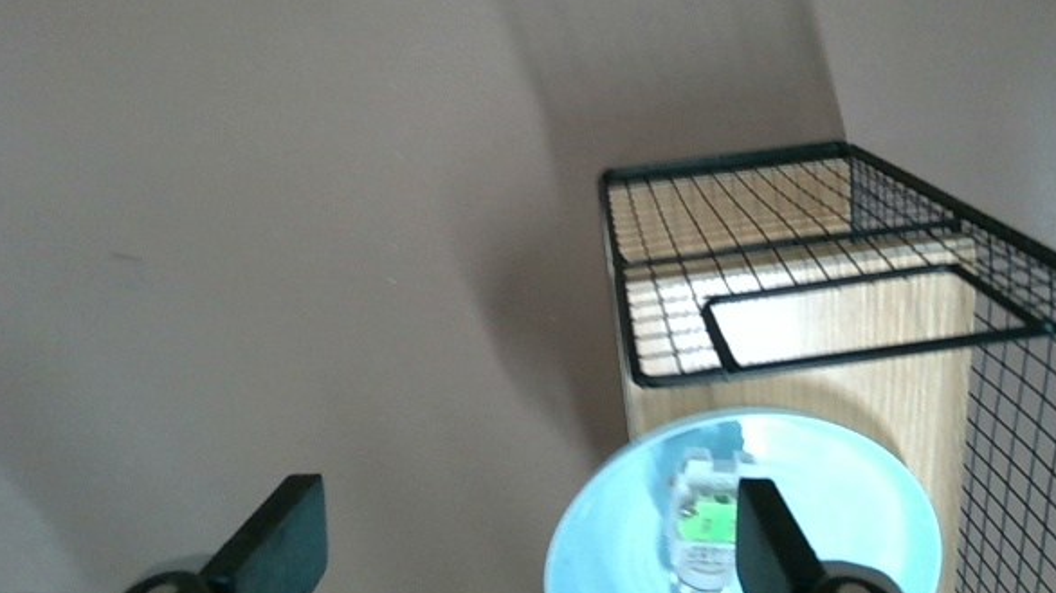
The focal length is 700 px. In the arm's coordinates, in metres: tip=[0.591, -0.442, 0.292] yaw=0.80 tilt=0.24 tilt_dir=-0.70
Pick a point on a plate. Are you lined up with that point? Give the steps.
Plate: pixel (864, 510)
Where the gripper would land: (549, 199)
Offset right in the picture: about 0.149 m
Offset up in the picture: about -0.116 m
Picture right, in the arm's axes = (cos(yaw), sin(yaw)) = (cos(0.80), sin(0.80)) = (0.697, 0.717)
Picture up, in the arm's axes = (-sin(yaw), cos(yaw)) = (-0.717, 0.697)
Move = offset right * picture right + offset up * picture up = 0.149 * (0.697, 0.717) + (-0.116) * (-0.717, 0.697) = (0.187, 0.026) m
Target = tip + move = (0.591, -0.442) + (0.187, 0.026) = (0.778, -0.416) m
Length of the move = sqrt(0.187^2 + 0.026^2) = 0.189 m
Lined up (within 0.02 m)? 0.189 >= 0.02, so no
